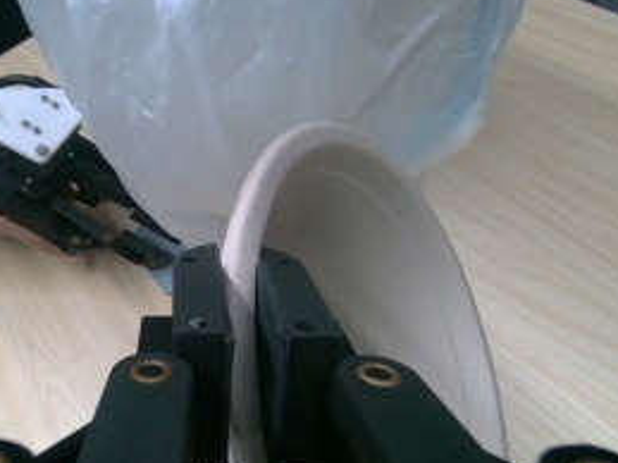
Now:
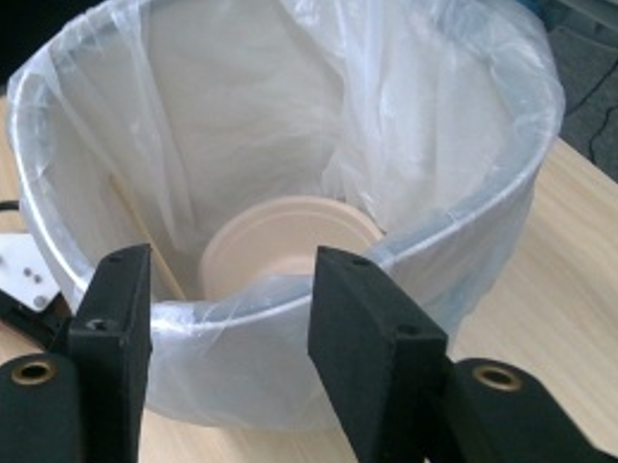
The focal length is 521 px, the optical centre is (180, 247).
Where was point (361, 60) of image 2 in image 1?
out of view
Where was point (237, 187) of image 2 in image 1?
hidden
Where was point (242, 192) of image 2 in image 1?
hidden
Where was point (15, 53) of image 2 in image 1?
hidden
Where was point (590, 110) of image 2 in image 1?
hidden
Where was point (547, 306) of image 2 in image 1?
[576, 133]
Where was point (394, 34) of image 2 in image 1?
out of view
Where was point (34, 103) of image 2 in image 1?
out of view
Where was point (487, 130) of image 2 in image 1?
out of view
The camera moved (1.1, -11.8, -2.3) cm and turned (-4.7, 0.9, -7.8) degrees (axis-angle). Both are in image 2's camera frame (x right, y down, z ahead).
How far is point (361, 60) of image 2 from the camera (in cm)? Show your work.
In image 1: out of view, so can't triangulate
Estimated depth ≈ 26.9 cm
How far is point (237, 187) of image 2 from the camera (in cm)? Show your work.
In image 1: hidden, so can't triangulate
Estimated depth ≈ 39.7 cm
